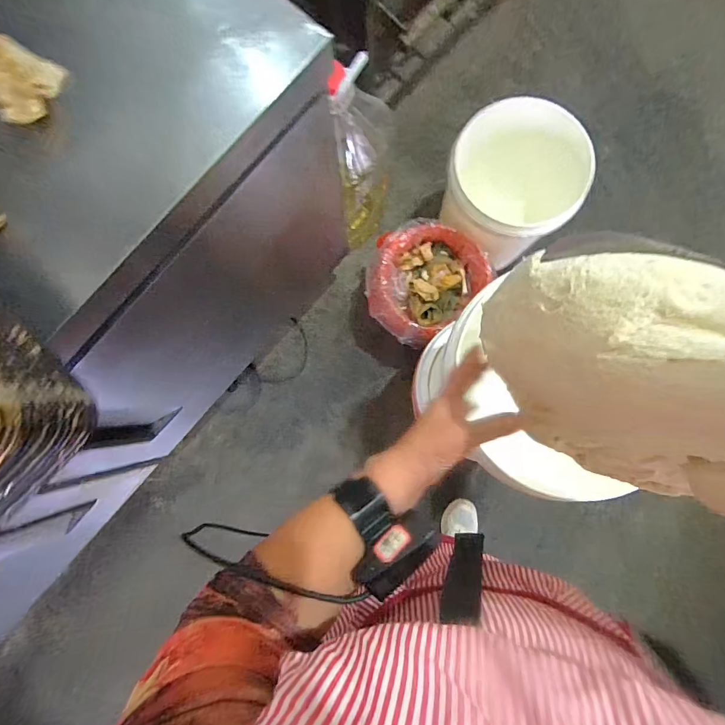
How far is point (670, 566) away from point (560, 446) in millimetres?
1254

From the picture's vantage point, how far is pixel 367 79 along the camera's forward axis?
131.1 cm

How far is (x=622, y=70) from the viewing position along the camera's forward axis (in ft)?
4.222

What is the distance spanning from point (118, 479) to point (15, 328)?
642 mm

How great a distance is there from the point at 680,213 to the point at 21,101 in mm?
1585

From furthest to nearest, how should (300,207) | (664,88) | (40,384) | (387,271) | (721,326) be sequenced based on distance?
1. (664,88)
2. (300,207)
3. (387,271)
4. (40,384)
5. (721,326)

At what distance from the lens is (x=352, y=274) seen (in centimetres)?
124.7

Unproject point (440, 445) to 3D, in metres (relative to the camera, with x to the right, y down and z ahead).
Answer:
(0.067, 0.073, 0.355)

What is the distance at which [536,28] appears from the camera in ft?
4.328

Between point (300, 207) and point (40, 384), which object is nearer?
point (40, 384)

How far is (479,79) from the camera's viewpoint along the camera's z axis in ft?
4.437

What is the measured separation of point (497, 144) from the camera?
2.994 feet

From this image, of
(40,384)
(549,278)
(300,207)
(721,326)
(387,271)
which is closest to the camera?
(721,326)

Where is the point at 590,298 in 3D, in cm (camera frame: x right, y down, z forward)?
(12.6, -3.5, 23.1)

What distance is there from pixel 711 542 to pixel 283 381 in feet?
4.439

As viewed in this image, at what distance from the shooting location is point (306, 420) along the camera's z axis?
1236mm

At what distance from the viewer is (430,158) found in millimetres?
1304

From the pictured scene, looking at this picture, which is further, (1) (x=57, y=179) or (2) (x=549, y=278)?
(1) (x=57, y=179)

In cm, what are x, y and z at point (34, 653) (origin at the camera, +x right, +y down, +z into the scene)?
(-98.3, 87.2, 117.2)

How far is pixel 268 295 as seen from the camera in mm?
1158

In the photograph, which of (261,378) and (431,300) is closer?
(431,300)

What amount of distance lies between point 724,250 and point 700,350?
142.2 centimetres

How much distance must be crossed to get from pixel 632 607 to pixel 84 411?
1453mm
